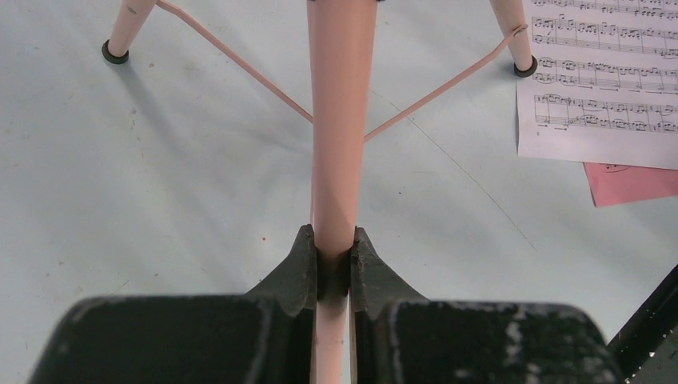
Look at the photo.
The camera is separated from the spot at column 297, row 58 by 32.4 centimetres.
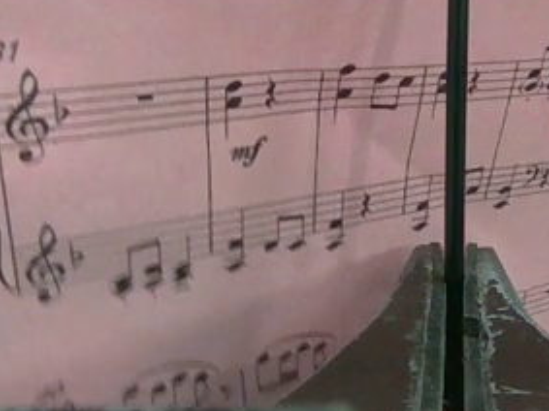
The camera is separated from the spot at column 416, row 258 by 13.6 centimetres.
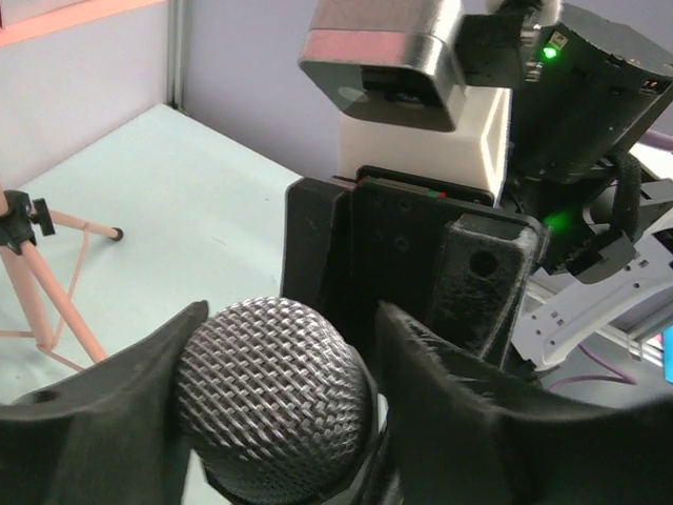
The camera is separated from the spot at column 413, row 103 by 12.9 centimetres.
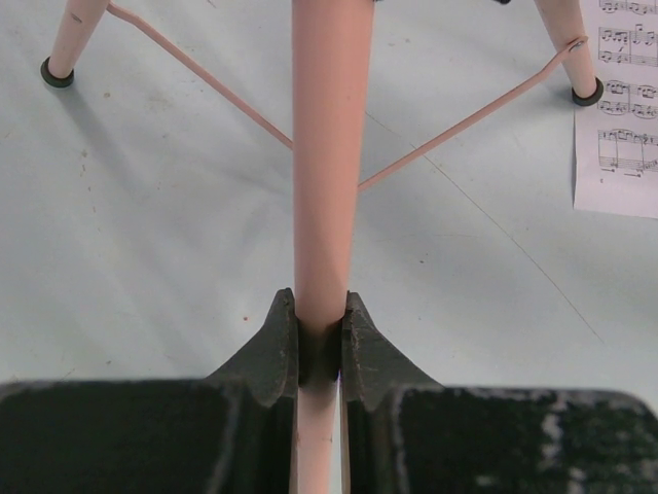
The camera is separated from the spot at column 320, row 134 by 8.4 centimetres.
